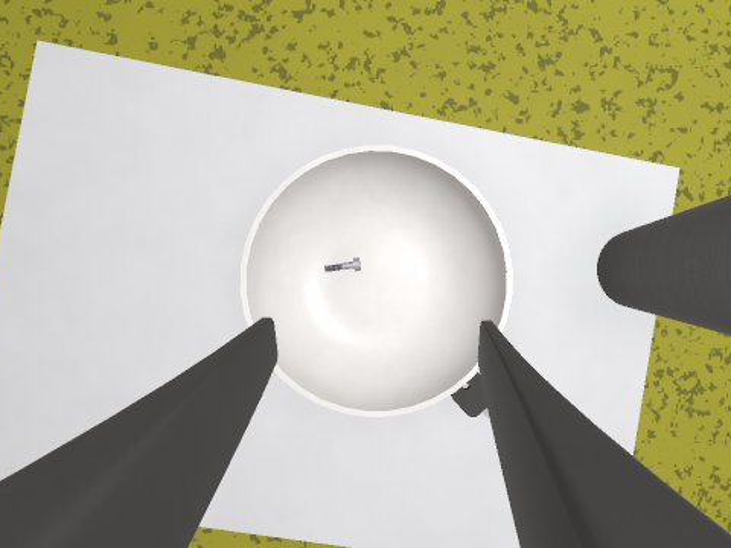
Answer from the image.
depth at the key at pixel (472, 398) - 9.1 in
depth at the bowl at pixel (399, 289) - 9.2 in
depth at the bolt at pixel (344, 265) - 9.0 in
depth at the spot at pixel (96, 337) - 9.6 in
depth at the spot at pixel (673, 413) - 9.1 in
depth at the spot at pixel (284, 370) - 8.0 in
